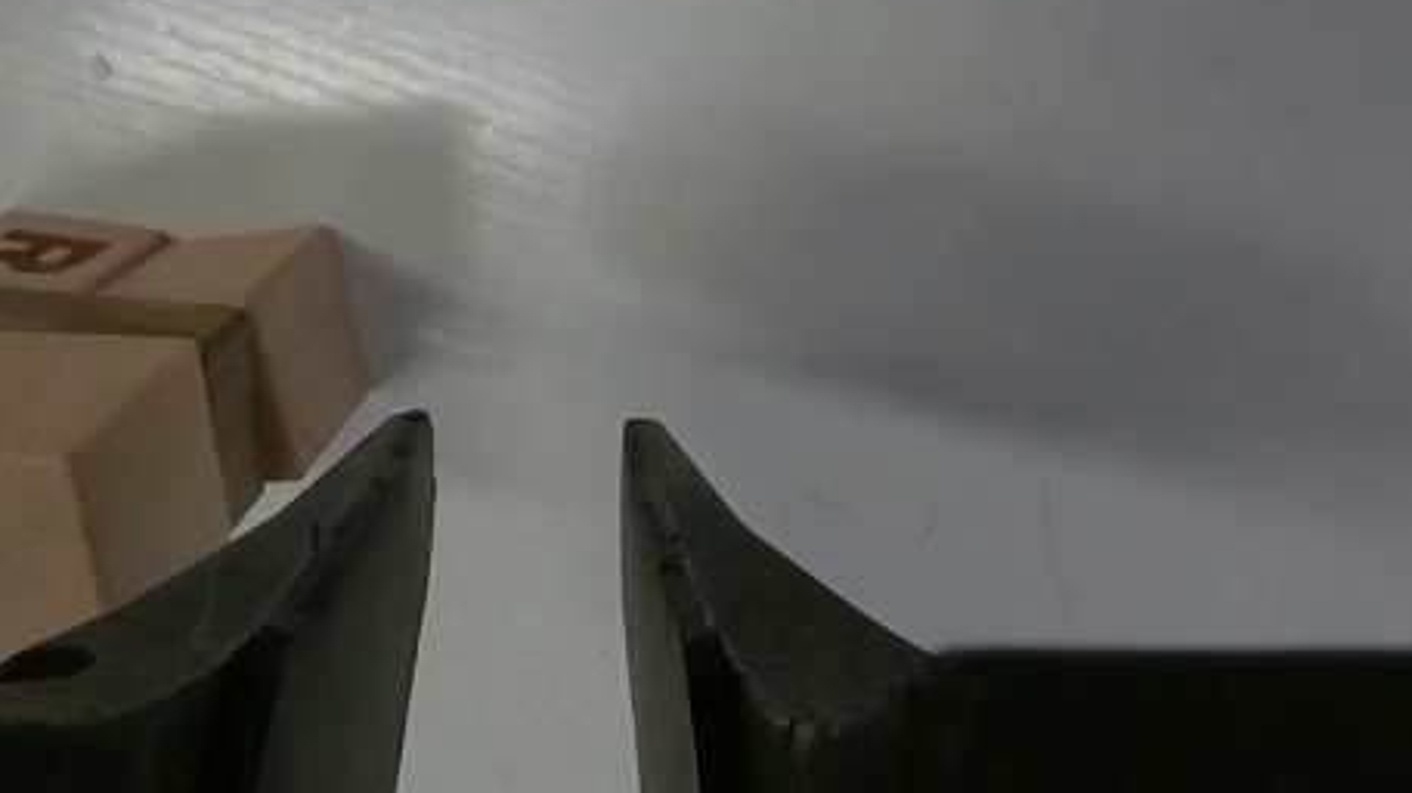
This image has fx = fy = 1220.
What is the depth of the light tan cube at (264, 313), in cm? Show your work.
Physical size ≈ 3.7 cm
Edges: (198, 238), (351, 413)
Size in the image = √((351 − 198)² + (413 − 238)²) = 232 px
Depth = focal length × physical size ÷ size in the image = 1220 × 3.7 ÷ 232 = 19.5 cm
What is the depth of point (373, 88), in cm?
18.4
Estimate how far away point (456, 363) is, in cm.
20.0
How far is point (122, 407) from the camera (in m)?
0.140
